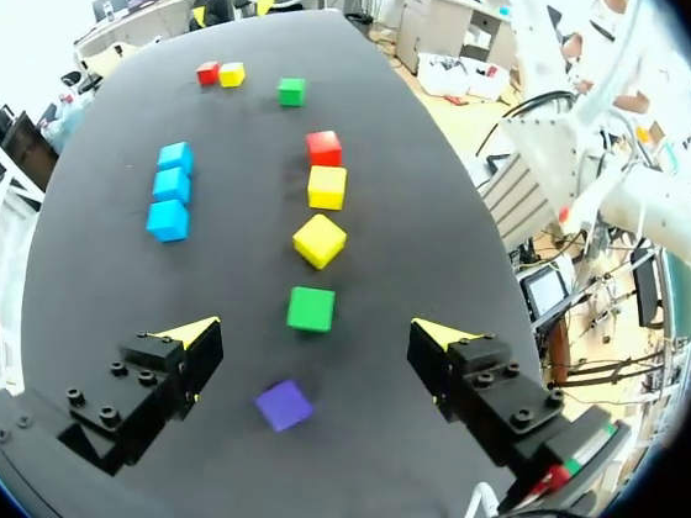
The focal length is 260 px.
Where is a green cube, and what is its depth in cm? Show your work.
Location: (312, 308)
Endpoints: (287, 306), (334, 313)
Size in pixels = √((334 - 287)² + (313 - 306)²) = 48 px
Real size ≈ 3.5 cm
Depth = focal length · real size / size in pixels = 260 · 3.5 / 48 = 19.0 cm
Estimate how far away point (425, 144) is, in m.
0.305
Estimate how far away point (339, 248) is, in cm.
22.9
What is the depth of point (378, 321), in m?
0.209
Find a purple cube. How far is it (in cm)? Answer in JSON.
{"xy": [281, 405], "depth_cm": 15.2}
